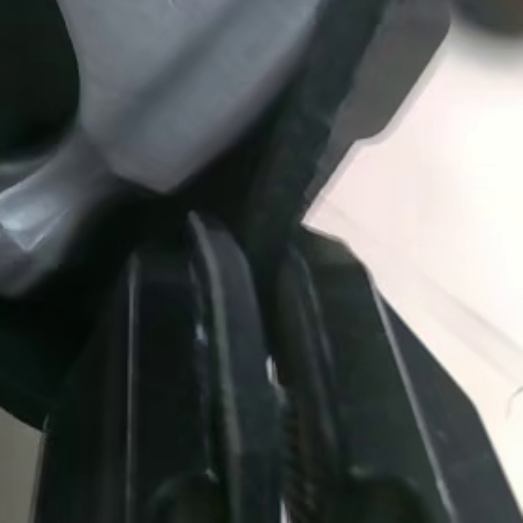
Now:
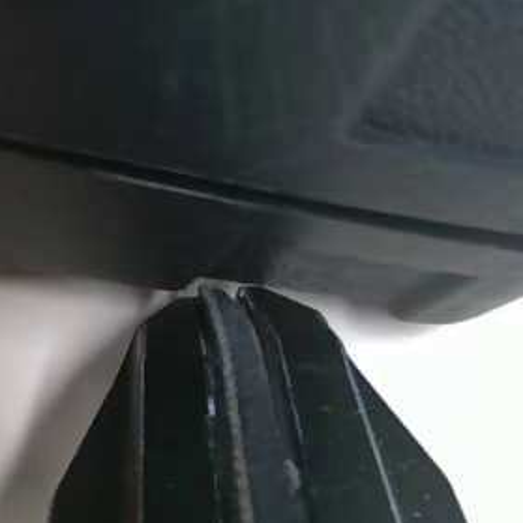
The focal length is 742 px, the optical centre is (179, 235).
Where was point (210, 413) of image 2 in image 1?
on the gripper
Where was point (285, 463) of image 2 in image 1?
on the gripper
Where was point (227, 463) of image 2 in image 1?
on the gripper
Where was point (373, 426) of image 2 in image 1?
on the gripper
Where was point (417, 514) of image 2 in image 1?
on the gripper
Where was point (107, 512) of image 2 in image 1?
on the gripper
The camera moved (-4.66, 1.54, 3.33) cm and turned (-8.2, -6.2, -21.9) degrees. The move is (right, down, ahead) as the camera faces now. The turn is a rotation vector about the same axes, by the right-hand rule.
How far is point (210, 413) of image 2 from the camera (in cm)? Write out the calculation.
Same point in image 1: it moves with the camera, so can't triangulate
Depth by eye: about 6.3 cm
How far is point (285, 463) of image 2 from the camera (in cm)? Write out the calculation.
Same point in image 1: it moves with the camera, so can't triangulate
Depth by eye: about 5.9 cm
